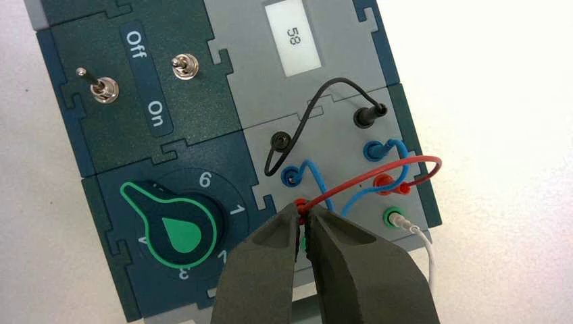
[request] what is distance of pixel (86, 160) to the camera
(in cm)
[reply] 18.3 cm
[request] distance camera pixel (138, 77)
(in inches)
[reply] 7.2 in
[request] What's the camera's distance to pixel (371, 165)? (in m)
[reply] 0.187 m
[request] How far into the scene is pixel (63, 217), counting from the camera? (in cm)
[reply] 26.6 cm
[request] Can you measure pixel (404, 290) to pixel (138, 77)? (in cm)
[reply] 18.7 cm
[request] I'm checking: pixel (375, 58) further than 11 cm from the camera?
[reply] yes
